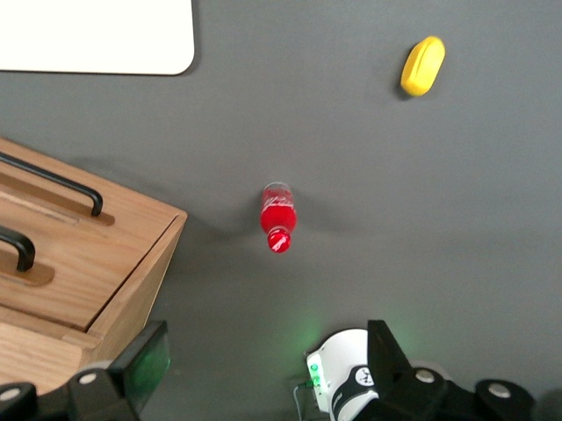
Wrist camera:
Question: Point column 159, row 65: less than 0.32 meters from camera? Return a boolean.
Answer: false

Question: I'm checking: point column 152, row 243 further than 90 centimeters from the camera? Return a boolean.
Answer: false

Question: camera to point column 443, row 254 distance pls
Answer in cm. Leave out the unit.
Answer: 63.4

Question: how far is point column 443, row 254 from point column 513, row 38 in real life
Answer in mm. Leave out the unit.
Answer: 371

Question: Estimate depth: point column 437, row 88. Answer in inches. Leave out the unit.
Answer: 20.8

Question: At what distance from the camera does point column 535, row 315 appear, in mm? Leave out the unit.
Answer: 699

